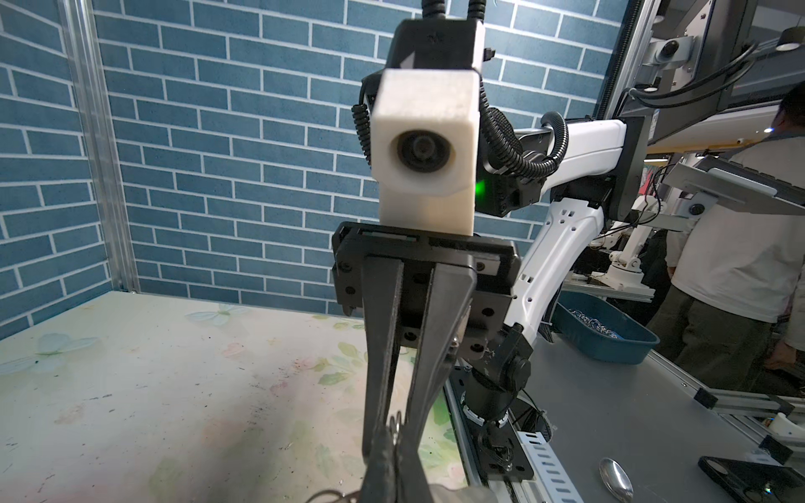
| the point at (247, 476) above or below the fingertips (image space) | below |
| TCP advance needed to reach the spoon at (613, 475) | 14.6 centimetres |
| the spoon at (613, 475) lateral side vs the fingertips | right |
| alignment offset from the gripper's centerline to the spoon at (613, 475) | 28.1 centimetres to the right / 29.3 centimetres down |
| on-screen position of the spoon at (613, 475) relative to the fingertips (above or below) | below |
